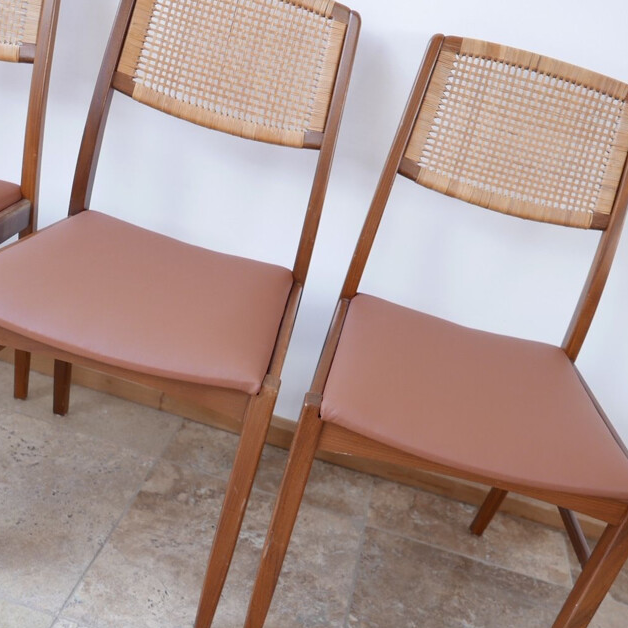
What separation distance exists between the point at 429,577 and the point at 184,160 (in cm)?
96

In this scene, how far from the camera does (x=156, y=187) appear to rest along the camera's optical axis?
5.02ft

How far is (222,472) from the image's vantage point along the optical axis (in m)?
1.58

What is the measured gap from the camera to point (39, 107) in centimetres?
130

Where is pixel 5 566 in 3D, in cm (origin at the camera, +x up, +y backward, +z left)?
(-42, -124, 52)

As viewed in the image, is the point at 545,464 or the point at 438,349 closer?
the point at 545,464

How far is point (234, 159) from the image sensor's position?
148 centimetres

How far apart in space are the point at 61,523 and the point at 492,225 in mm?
984

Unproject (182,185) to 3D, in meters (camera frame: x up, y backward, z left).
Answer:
(0.26, -1.52, 0.26)

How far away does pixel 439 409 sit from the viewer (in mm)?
1035

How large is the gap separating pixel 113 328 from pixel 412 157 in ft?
1.95

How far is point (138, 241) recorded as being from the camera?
125 cm

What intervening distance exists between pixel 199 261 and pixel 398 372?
39 cm

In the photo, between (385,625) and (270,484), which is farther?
(270,484)

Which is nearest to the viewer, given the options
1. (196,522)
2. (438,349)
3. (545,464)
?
(545,464)

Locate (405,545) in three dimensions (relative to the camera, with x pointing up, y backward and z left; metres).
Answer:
(-0.48, -1.52, -0.19)

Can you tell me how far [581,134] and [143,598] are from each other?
1.08 meters

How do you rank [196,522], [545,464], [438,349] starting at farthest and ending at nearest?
[196,522] → [438,349] → [545,464]

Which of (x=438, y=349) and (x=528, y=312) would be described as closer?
(x=438, y=349)

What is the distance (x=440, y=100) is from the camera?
128cm

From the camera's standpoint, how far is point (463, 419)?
3.38 feet

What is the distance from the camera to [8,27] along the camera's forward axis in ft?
4.26

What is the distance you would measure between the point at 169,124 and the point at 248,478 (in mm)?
764
